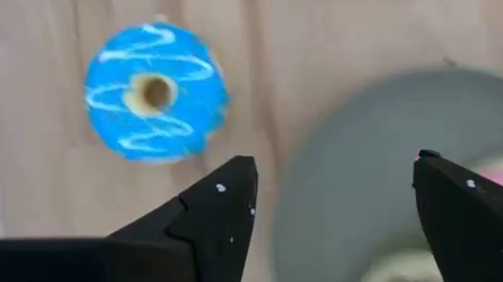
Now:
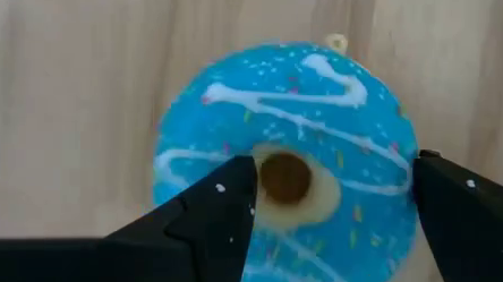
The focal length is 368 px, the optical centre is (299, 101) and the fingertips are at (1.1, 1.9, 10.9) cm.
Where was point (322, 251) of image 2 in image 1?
[177, 116]
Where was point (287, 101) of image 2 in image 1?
[139, 49]
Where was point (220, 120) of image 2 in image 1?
[111, 68]
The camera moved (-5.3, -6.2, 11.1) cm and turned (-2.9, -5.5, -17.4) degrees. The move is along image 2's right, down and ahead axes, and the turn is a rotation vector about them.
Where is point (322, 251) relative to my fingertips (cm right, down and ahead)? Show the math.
Match in image 1: (177, 116)
Lens distortion: small
Without the rotation = (177, 116) rotated by (2.9, 5.5, 17.4) degrees = (218, 66)
Shift in y = 66 - 251 = -185 px
Pixels from centre = 66 - 101 = -35 px
Depth = (focal length * move down - pixels from centre * move ahead) / shift = (368 * (-6.2) - (-35) * 11.1) / (-185) = (-2281.6 - (-388.5)) / (-185) = -1893.1 / (-185) = 10.2 cm
Right of the camera = (x - centre x) * depth / focal length = (322 - 299) * 10.2 / 368 = 0.6 cm
Down from the camera = (y - centre y) * depth / focal length = (251 - 101) * 10.2 / 368 = 4.2 cm
Offset = (right, down, depth) - fingertips = (0.6, 4.2, 10.2) - (1.1, 1.9, 10.9) = (-0.5, 2.3, -0.7) cm
Between the fingers? no
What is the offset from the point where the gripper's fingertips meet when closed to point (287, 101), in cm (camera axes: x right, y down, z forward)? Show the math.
Match in image 1: (139, 49)
Lens distortion: small
Without the rotation = (139, 49) rotated by (2.9, 5.5, 17.4) degrees = (202, -7)
Shift in y = -7 - 101 = -108 px
Pixels from centre = -7 - 101 = -108 px
Depth = (focal length * move down - pixels from centre * move ahead) / shift = (368 * (-6.2) - (-108) * 11.1) / (-108) = (-2281.6 - (-1198.8)) / (-108) = -1082.8 / (-108) = 10.0 cm
Right of the camera = (x - centre x) * depth / focal length = (287 - 299) * 10.0 / 368 = -0.3 cm
Down from the camera = (y - centre y) * depth / focal length = (101 - 101) * 10.0 / 368 = 0.0 cm
Offset = (right, down, depth) - fingertips = (-0.3, 0.0, 10.0) - (1.1, 1.9, 10.9) = (-1.4, -1.9, -0.9) cm
Between the fingers? no
